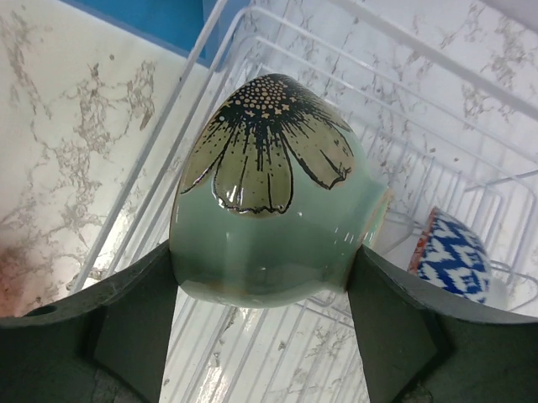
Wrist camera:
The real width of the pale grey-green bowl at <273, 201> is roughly 7.4 cm.
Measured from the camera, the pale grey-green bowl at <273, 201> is 11.6 cm away.
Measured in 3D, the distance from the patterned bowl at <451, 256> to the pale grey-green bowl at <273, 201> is 13.3 cm.
